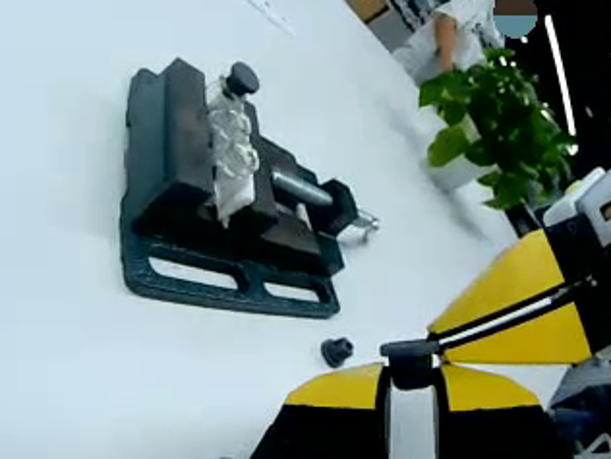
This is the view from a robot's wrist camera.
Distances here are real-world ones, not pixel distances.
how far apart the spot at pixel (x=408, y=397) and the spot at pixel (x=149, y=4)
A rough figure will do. 35 centimeters.
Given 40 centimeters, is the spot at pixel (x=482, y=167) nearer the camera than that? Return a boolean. False
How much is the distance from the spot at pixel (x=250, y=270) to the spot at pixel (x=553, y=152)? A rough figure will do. 71 centimeters.
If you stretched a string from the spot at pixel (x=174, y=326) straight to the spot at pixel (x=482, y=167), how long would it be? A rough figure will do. 73 centimeters.
